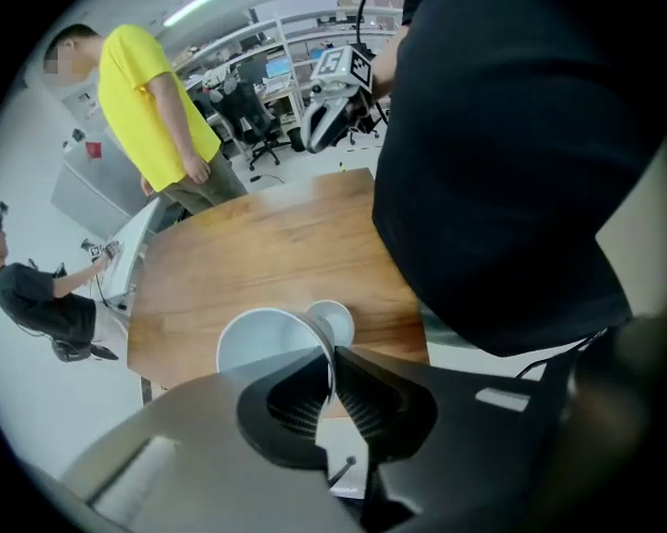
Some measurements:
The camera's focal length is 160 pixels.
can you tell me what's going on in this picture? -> a gripper is holding the rim of a white cup over a wooden table in a lab or office, with a few people standing around.
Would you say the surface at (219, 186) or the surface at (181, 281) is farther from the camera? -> Measured from the camera, the farther of the surface at (219, 186) and the surface at (181, 281) is the surface at (219, 186).
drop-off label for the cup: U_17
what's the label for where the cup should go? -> U_17
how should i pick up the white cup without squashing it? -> grip the rim gently
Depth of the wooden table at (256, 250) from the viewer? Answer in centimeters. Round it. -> The distance from the camera to the wooden table at (256, 250) is 38 cm.
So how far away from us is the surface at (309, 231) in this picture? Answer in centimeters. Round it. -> The range from the camera to the surface at (309, 231) is 38 cm.
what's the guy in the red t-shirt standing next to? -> his t-shirt is actually yellow, and he's standing by the wooden table.
